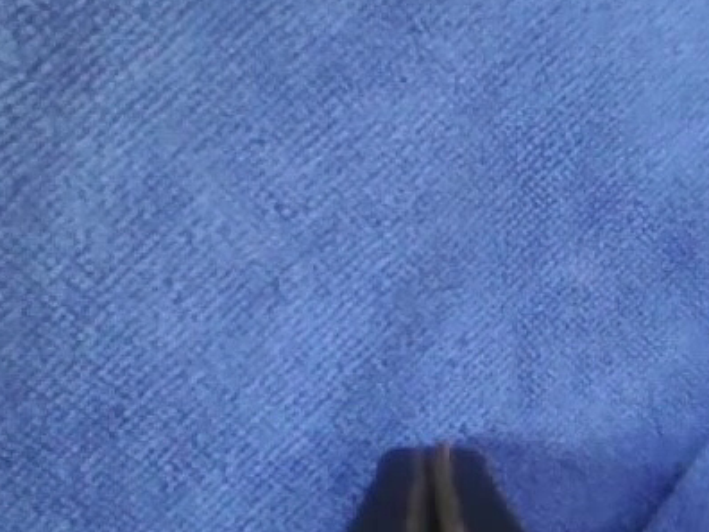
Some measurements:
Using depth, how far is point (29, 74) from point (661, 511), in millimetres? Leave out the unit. 102
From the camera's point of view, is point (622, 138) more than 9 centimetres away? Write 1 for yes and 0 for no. 1
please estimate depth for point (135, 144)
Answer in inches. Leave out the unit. 4.0
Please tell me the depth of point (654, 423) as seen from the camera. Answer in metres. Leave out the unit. 0.126
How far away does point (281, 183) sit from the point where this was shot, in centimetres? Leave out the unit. 10.7
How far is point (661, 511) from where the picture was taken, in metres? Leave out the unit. 0.128
